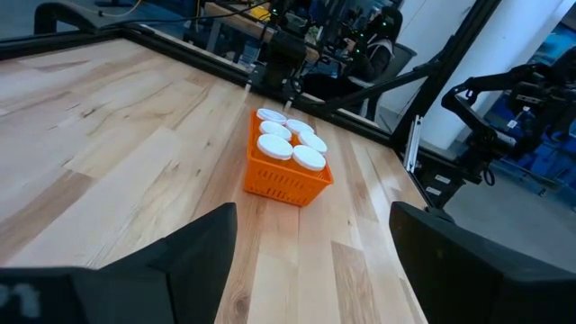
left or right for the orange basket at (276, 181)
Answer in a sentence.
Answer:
To line up with the orange basket at (276, 181), the gripper must shift left.
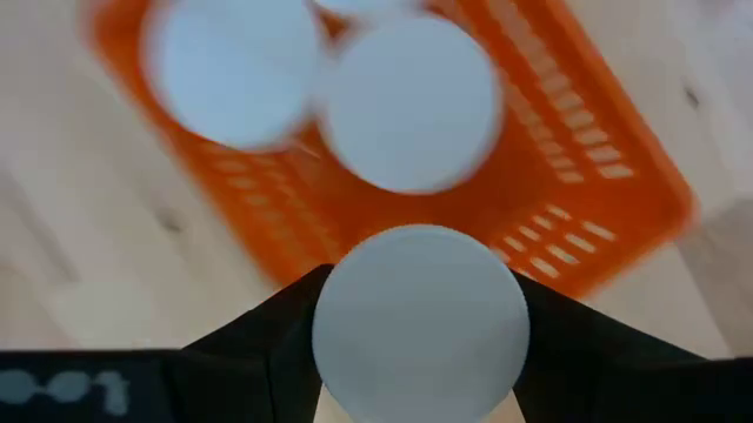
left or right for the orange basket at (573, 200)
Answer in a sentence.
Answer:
To line up with the orange basket at (573, 200), the gripper must shift right.
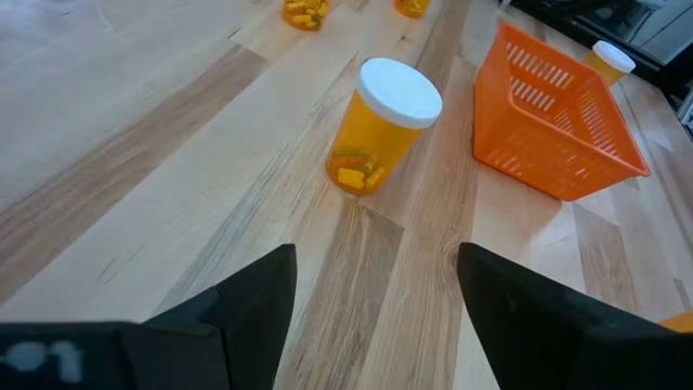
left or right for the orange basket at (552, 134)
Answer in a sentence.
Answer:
To line up with the orange basket at (552, 134), the gripper must shift right.
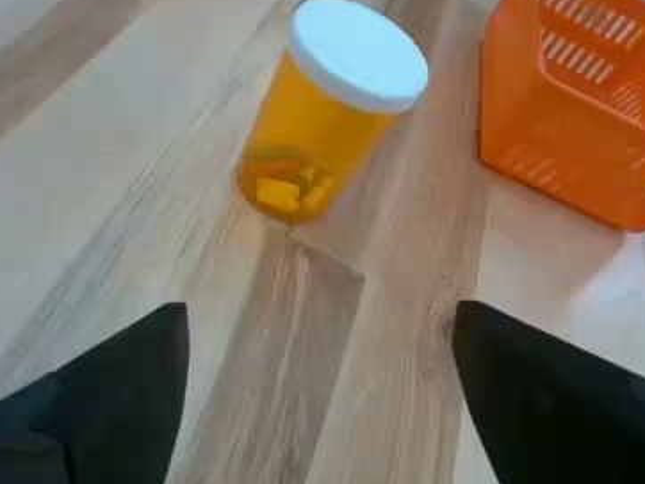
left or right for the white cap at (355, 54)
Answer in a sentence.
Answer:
To line up with the white cap at (355, 54), the gripper must shift right.
